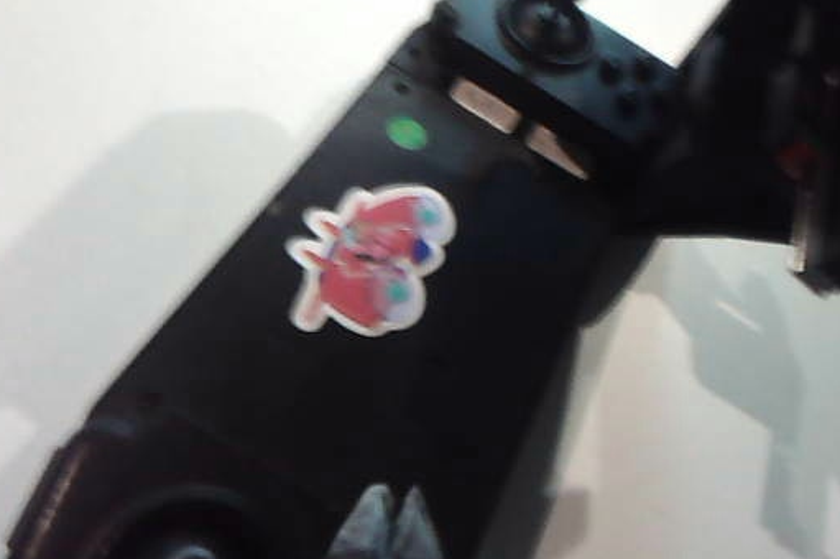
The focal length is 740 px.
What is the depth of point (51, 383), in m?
0.170
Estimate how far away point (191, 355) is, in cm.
15.1
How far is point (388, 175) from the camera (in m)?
0.190
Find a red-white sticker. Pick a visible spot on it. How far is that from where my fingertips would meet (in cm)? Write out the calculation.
Where the fingertips would meet: pixel (392, 523), depth ≈ 9.5 cm
Red-white sticker: pixel (372, 258), depth ≈ 17.7 cm
Forward = object depth - fingertip depth = 17.7 - 9.5 = 8.2 cm
Right of the fingertips ≈ -1.3 cm
Down from the fingertips ≈ -3.0 cm
Straight-line distance = √(forward² + right² + down²) = √(8.2² + (-1.3)² + (-3.0)²) = 8.8 cm
